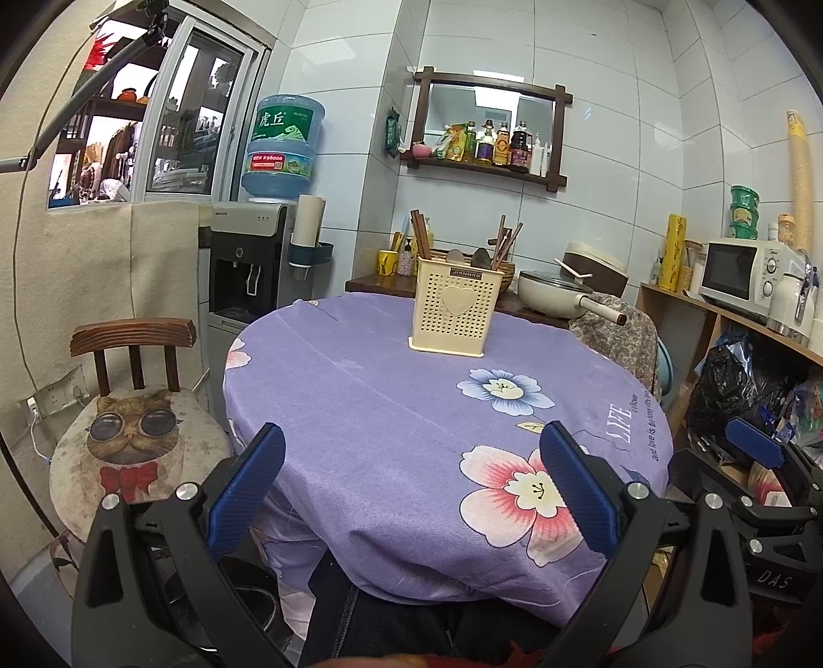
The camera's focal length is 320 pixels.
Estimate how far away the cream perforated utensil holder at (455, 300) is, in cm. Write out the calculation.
Real size ~ 13.2 cm
Edge pixels: (415, 303), (492, 314)
Apparent size = sqrt((492 - 415)**2 + (314 - 303)**2) = 78 px
Depth = focal length * real size / apparent size = 320 * 13.2 / 78 = 54.2 cm
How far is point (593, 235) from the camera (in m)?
1.269
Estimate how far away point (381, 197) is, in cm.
126.2
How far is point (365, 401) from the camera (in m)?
0.357
